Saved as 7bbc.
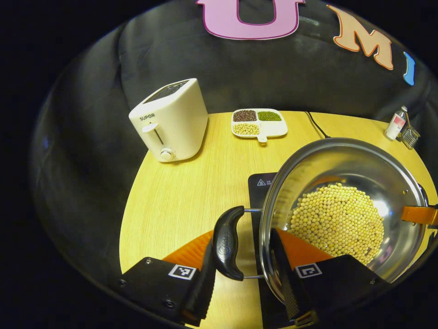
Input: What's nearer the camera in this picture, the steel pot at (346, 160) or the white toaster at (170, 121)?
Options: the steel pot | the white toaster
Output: the steel pot
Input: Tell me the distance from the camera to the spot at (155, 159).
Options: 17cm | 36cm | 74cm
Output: 36cm
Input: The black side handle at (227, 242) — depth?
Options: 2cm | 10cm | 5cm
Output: 10cm
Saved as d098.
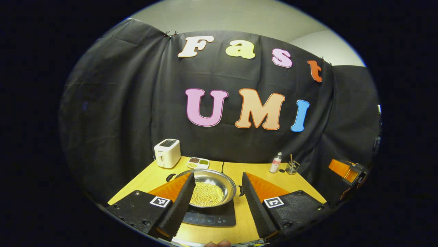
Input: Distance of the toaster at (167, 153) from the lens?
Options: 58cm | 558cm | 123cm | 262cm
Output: 58cm
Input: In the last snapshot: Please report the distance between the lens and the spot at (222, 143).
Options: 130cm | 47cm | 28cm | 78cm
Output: 78cm
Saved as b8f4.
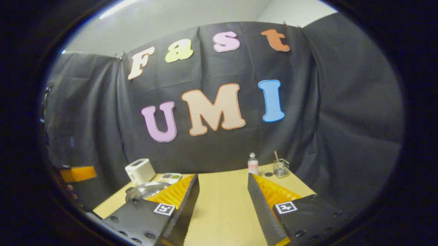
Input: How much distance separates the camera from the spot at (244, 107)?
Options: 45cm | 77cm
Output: 77cm
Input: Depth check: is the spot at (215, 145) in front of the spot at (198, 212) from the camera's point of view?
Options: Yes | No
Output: No
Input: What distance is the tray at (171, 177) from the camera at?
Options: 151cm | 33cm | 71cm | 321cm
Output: 71cm
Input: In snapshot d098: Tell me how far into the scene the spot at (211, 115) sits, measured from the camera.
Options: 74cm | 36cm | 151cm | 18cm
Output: 74cm
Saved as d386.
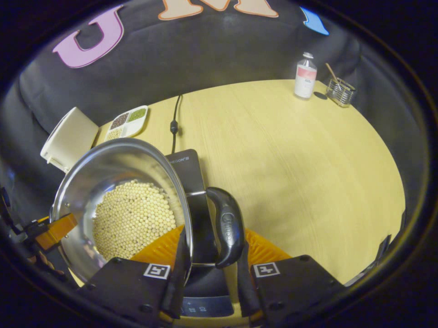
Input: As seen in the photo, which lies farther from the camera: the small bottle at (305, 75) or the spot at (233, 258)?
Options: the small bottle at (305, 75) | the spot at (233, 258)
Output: the small bottle at (305, 75)
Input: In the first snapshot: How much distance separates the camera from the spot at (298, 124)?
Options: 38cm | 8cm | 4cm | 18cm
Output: 38cm
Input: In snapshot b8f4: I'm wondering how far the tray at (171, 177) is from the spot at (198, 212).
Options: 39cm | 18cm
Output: 39cm
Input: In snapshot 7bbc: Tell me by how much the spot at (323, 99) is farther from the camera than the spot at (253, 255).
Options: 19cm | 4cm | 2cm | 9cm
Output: 19cm
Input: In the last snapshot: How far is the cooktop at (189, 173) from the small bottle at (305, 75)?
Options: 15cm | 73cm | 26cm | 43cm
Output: 43cm
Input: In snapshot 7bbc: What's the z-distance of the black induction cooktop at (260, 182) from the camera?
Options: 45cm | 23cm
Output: 23cm
